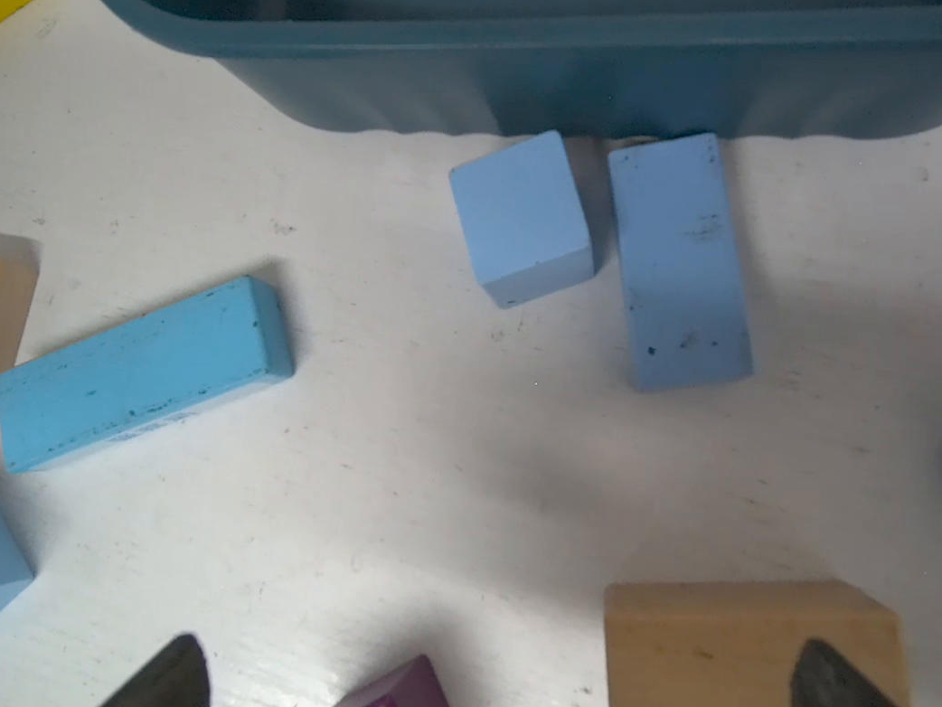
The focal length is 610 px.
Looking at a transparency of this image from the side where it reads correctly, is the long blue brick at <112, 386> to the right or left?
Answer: left
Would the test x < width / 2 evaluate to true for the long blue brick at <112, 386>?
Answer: yes
